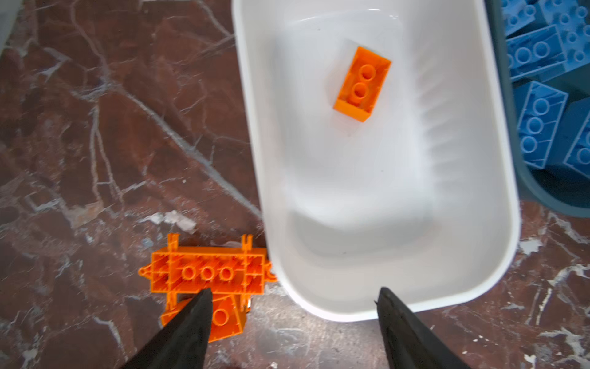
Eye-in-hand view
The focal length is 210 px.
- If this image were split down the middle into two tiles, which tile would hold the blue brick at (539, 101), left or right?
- right
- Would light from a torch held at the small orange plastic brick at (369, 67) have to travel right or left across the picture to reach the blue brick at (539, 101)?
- right
